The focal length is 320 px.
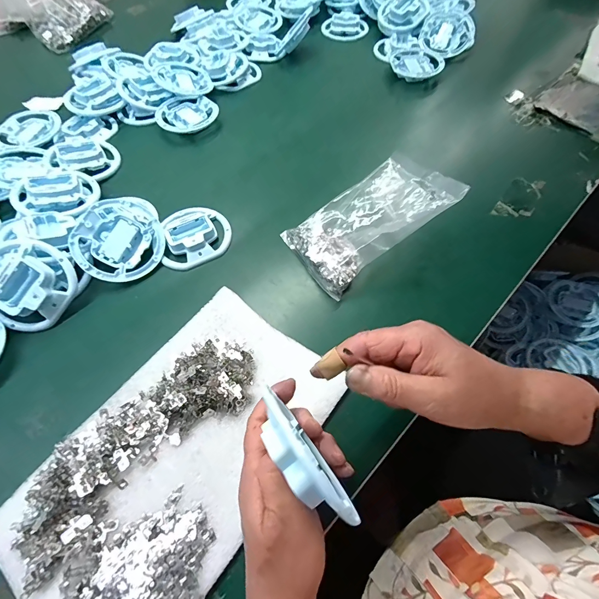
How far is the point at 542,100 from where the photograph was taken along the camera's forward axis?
56.2cm

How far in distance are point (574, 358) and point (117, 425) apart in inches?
30.31

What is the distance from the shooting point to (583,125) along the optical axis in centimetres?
54.6

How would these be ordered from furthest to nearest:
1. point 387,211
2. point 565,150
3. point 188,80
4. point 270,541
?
point 188,80, point 565,150, point 387,211, point 270,541

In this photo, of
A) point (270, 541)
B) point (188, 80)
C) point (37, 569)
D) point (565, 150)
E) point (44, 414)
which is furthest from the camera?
point (188, 80)

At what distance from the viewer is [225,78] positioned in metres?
0.613

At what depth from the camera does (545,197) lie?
46.6cm

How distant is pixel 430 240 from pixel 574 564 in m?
0.340

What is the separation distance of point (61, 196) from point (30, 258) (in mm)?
122

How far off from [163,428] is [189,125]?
0.504 meters

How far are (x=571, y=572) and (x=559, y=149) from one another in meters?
0.571

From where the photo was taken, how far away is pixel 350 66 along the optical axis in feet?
2.253

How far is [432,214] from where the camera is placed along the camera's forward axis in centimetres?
37.4

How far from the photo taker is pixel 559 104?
1.853 feet

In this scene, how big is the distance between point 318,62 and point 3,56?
2.344 ft

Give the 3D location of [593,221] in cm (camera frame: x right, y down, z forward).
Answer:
(63.6, -16.9, 69.1)

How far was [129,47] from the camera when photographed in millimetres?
751

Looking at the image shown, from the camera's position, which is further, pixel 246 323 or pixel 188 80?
pixel 188 80

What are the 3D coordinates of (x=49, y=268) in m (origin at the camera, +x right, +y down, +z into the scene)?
(-0.288, -0.036, 0.368)

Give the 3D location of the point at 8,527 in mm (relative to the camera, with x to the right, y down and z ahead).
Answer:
(-249, 195, 273)

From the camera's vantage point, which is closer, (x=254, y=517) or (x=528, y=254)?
(x=254, y=517)

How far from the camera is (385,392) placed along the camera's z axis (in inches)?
8.52

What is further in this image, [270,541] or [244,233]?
[244,233]
